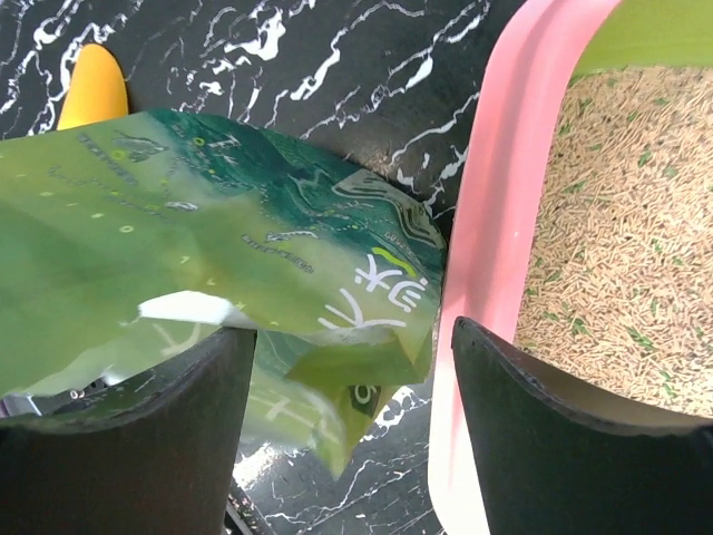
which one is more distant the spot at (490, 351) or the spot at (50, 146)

The spot at (50, 146)

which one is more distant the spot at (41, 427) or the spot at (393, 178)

The spot at (393, 178)

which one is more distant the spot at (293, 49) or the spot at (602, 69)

The spot at (293, 49)

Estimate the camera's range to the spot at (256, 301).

Around 13.6cm

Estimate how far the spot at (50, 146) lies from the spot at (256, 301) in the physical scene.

Around 10.8cm

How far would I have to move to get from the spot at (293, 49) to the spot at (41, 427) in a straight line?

Around 35.5cm

